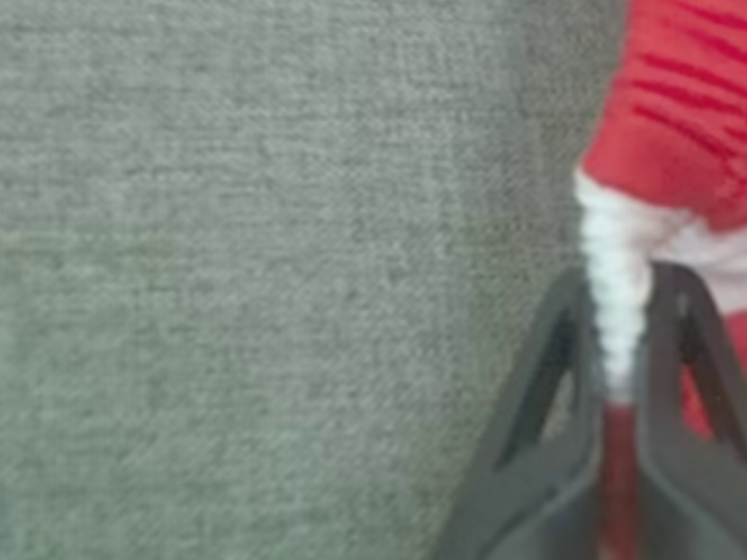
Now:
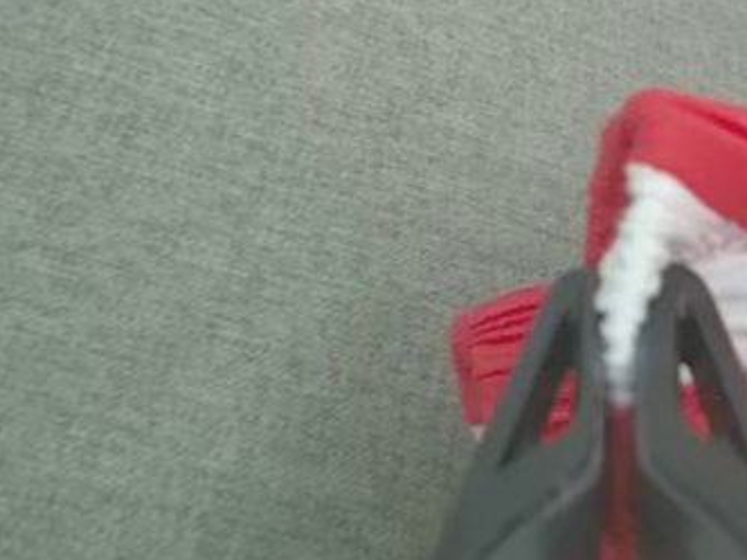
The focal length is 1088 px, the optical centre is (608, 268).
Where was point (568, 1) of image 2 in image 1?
out of view
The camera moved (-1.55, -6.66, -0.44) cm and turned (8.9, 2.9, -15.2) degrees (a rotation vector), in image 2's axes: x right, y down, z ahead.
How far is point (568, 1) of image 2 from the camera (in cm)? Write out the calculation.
Same point in image 1: out of view, so can't triangulate
Depth by eye ≈ 20.6 cm
